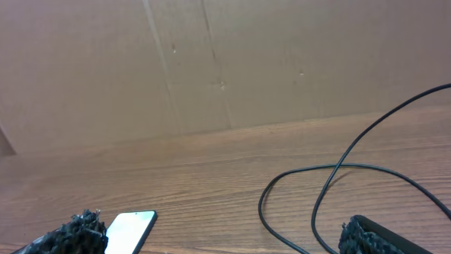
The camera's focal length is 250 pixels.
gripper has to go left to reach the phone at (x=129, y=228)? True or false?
true
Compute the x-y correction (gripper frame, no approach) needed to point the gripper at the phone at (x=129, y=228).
left by 15.4 cm, down by 21.7 cm
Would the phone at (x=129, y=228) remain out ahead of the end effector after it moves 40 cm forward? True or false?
false
